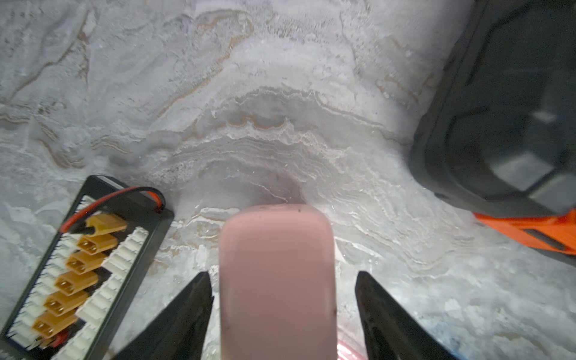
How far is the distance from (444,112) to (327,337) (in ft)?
0.45

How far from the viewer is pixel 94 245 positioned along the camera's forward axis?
140mm

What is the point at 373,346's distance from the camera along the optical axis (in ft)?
0.28

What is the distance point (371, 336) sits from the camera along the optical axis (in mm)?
85

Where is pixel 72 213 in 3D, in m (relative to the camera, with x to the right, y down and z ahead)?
(-0.159, 0.031, 0.151)

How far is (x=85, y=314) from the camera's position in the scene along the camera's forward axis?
0.14 metres

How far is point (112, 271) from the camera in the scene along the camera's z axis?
0.15 meters

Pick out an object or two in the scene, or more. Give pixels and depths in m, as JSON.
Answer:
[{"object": "connector board", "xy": [78, 274], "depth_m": 0.142}, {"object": "pink pencil sharpener", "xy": [277, 280], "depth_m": 0.085}]

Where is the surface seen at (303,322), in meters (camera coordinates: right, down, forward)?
(0.008, 0.059, 0.083)

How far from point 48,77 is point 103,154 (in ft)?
0.29

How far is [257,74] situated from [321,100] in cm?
6.0

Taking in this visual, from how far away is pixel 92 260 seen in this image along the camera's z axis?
0.464 feet

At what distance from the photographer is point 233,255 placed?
0.09m

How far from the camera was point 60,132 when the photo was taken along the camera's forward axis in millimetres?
175

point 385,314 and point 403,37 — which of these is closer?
point 385,314

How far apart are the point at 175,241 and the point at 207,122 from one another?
3.78 inches

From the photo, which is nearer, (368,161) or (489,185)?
(489,185)

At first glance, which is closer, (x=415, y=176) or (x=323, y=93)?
(x=415, y=176)
